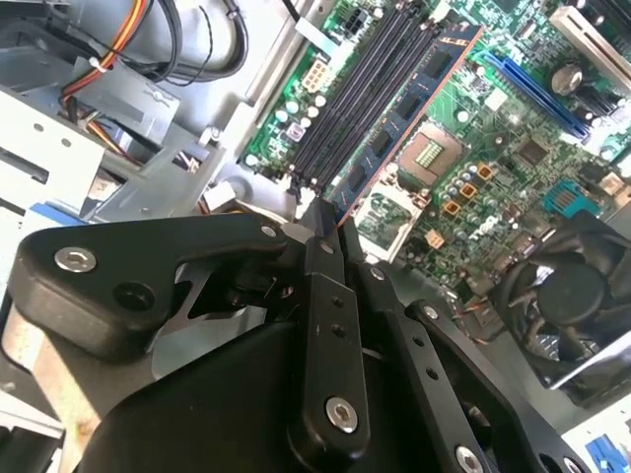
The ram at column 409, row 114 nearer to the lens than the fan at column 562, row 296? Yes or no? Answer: Yes
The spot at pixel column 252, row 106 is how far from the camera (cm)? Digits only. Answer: 29.1
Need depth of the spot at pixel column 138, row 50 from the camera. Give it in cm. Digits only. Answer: 26.9
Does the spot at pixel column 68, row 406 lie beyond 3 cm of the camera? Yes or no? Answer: Yes
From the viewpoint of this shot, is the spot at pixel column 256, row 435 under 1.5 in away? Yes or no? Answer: No
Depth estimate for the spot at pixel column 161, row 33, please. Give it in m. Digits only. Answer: 0.263
